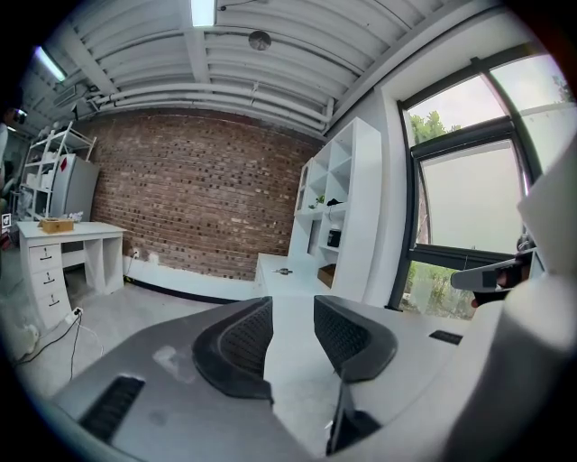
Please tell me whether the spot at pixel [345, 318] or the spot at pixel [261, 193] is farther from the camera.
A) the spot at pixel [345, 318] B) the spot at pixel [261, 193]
B)

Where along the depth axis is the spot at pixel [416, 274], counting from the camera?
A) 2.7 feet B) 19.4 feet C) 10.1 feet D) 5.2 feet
A)

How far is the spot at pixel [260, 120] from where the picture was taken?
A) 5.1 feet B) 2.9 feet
A)

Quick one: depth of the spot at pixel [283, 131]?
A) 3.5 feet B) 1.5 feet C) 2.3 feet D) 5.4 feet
D)

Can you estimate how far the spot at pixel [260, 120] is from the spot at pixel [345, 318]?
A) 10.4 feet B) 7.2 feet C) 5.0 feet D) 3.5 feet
B)

